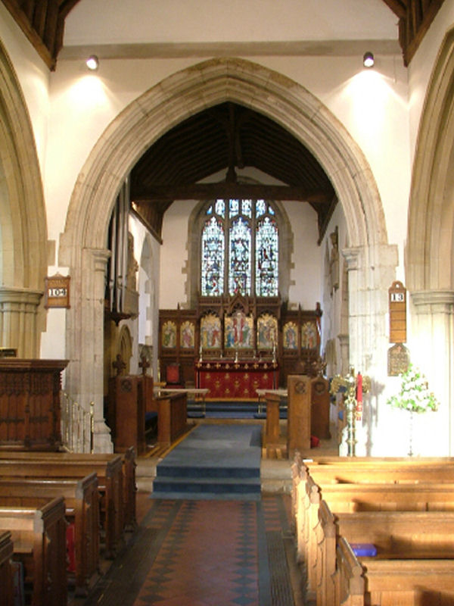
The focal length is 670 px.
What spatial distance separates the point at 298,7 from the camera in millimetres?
8289

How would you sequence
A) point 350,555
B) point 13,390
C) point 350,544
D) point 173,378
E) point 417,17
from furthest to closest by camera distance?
point 173,378
point 417,17
point 13,390
point 350,544
point 350,555

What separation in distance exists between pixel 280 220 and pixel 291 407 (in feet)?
31.1

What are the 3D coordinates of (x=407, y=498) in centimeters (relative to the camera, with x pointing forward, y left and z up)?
(372, -101, -109)

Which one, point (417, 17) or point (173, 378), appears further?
point (173, 378)

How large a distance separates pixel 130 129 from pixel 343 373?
5.31 m

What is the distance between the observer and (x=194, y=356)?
53.6 feet

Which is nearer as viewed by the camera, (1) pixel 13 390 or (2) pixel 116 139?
(1) pixel 13 390

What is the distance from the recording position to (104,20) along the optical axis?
8.40 meters

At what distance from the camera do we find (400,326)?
777 centimetres

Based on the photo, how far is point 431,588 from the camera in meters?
2.24

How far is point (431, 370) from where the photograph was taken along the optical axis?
7535 millimetres

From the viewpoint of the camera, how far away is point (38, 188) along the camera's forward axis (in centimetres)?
812

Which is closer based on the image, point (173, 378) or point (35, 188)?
point (35, 188)

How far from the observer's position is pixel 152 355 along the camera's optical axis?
52.2 ft

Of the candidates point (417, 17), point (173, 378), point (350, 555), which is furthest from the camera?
point (173, 378)

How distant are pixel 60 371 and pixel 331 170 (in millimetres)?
4413

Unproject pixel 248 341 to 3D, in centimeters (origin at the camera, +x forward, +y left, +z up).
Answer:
(1625, -53, -93)

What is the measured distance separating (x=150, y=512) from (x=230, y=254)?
457 inches

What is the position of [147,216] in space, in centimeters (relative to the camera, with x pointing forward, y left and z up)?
(1546, 184, 201)

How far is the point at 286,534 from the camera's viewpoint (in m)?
5.27

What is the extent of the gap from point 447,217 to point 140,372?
8672 mm

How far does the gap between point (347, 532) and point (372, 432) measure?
4.85 metres
